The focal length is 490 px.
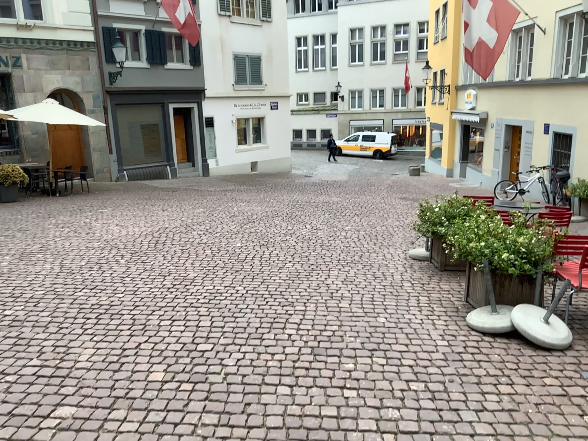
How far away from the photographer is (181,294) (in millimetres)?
4941

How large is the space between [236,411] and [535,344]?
242cm

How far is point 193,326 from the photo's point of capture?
408 centimetres

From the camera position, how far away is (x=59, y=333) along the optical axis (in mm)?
3881

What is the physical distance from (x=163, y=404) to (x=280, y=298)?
2.16 meters

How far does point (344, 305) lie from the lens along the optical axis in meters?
4.70

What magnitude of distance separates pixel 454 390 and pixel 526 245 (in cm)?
171

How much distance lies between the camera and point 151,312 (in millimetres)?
4398

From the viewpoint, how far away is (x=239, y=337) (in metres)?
3.87

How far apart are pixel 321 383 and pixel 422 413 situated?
2.14ft

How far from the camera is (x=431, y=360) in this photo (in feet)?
11.5

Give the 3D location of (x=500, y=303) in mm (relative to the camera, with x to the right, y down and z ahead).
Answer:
(1859, 724, 4289)

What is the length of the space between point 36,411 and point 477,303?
348 cm

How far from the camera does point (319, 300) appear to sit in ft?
15.8

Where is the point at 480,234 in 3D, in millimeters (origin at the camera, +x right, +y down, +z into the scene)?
(1745, 124, 4461)

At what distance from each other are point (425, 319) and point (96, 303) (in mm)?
3056

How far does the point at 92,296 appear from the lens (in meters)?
4.87

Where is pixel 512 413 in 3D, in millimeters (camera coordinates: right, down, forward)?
(1281, 1106, 2803)
